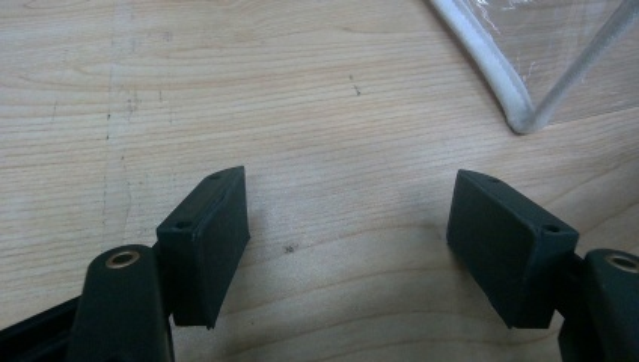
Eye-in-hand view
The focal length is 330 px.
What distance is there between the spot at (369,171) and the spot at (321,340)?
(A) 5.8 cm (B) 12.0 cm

(A)

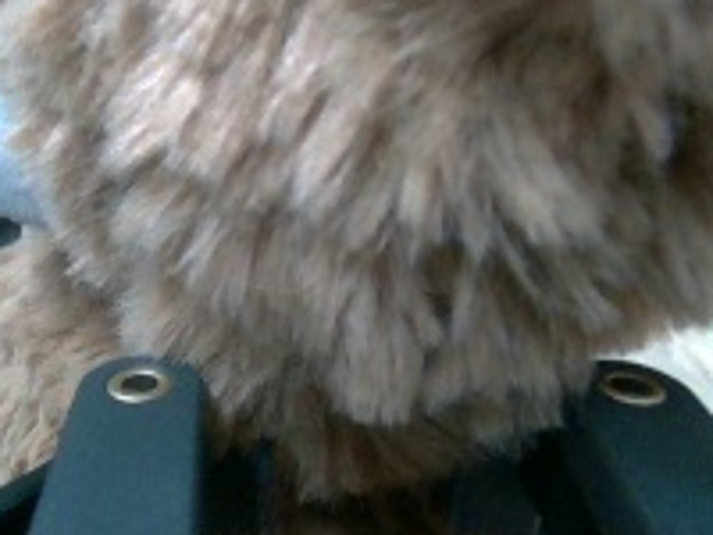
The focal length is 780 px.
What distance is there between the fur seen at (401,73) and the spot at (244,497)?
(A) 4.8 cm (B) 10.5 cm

(A)

